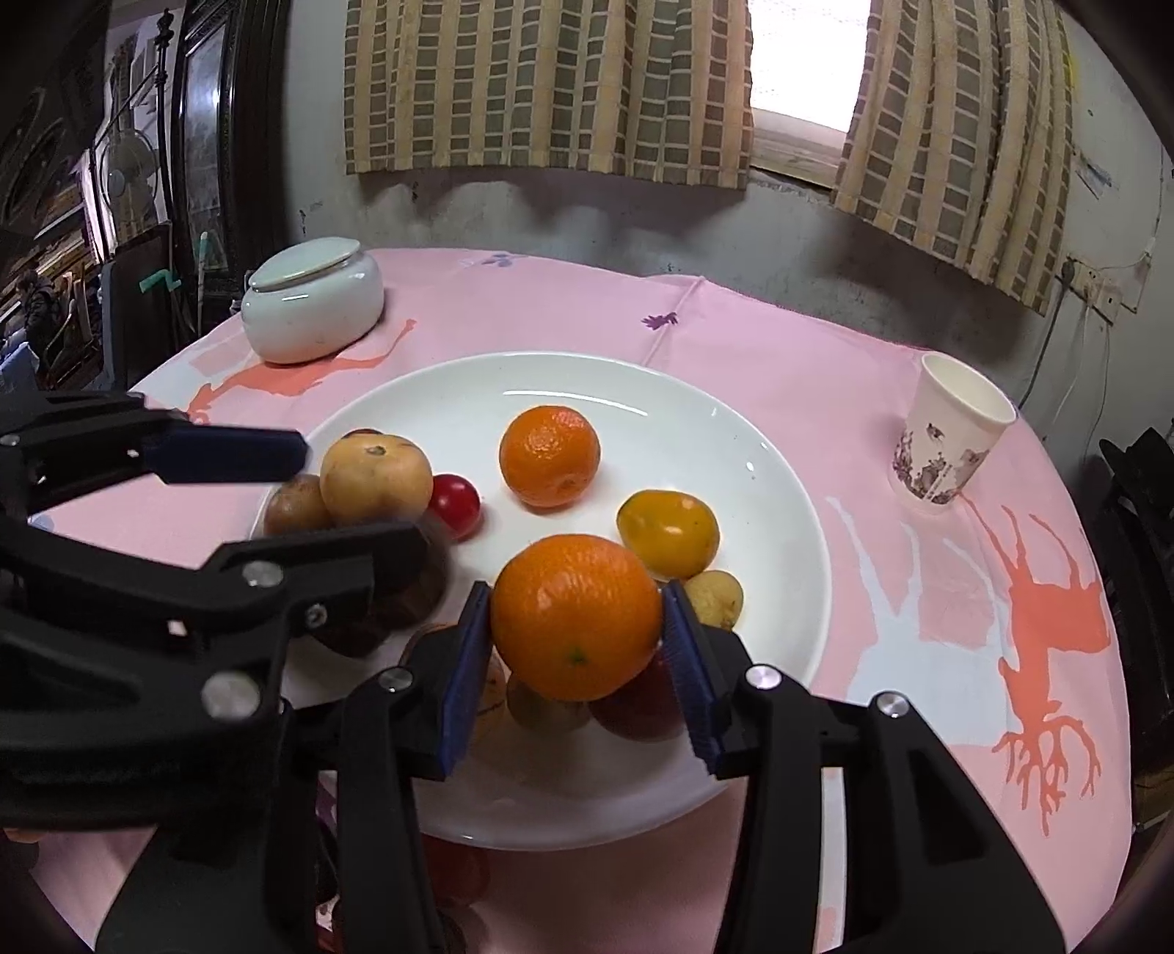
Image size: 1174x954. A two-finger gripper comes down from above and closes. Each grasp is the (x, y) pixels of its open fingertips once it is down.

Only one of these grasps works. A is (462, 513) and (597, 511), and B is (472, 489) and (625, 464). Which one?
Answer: B

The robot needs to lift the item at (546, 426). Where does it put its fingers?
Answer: [[486, 479], [612, 472]]

